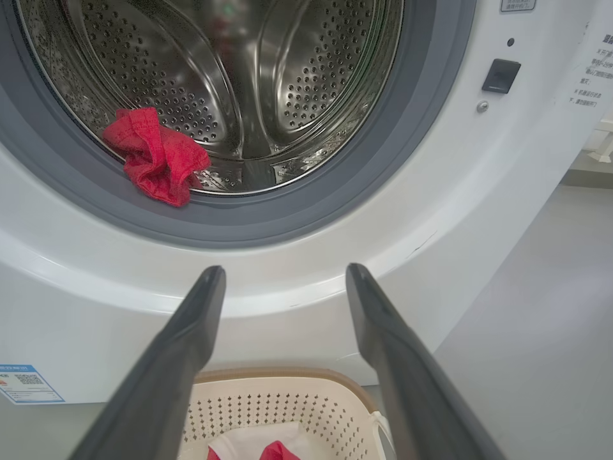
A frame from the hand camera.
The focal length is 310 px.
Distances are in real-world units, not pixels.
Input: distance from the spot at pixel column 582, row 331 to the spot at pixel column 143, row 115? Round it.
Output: Estimated: 91 cm.
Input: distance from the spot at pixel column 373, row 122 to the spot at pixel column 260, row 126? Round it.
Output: Estimated: 33 cm.
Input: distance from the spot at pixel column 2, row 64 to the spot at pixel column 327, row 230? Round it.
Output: Estimated: 26 cm.
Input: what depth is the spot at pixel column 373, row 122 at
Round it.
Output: That's 26 cm.
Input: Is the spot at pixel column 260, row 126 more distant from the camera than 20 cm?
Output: yes
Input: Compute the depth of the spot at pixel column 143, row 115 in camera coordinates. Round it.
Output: That's 26 cm.
